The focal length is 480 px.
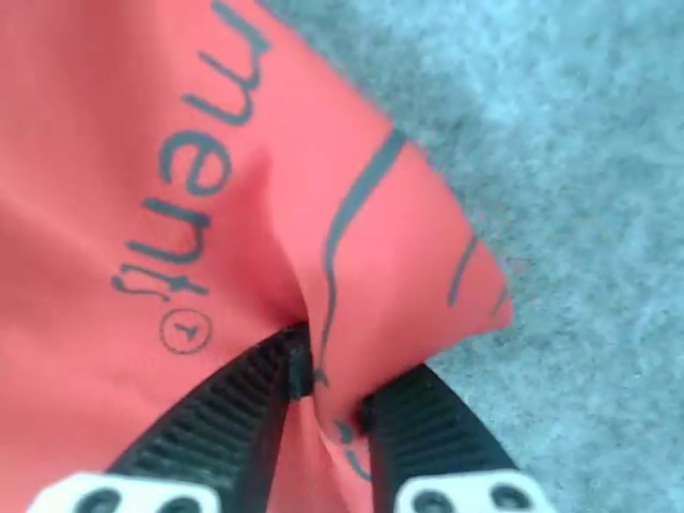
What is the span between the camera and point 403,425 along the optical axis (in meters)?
0.097

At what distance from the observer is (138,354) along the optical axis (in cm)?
14.9

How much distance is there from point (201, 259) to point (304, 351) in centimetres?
4.0

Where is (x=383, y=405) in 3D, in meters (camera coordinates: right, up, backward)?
(0.007, -0.032, -0.104)

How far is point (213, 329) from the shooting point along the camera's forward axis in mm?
142

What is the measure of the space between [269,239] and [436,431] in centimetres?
6.1

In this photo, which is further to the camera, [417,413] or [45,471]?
[45,471]

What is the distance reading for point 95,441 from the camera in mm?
156

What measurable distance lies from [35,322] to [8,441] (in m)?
0.041

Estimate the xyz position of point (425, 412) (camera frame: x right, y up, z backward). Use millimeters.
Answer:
(15, -32, -101)

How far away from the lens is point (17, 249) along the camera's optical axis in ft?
0.434

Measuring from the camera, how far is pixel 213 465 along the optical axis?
81 millimetres

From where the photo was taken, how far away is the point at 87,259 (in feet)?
0.446

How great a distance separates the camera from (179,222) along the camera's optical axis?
12.9 centimetres

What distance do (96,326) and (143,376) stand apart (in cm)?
2.1

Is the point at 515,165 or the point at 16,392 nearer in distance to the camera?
the point at 515,165

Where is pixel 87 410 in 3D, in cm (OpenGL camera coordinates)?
(-8.6, -5.0, -15.6)

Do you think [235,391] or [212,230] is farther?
[212,230]

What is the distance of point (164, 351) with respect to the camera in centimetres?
14.7

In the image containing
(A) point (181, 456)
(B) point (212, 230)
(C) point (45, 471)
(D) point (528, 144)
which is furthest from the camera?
(C) point (45, 471)

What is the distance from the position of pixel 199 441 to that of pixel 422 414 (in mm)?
44

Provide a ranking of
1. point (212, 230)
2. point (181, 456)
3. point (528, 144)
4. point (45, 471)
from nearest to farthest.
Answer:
1. point (181, 456)
2. point (528, 144)
3. point (212, 230)
4. point (45, 471)

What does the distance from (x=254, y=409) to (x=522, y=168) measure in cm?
7.6
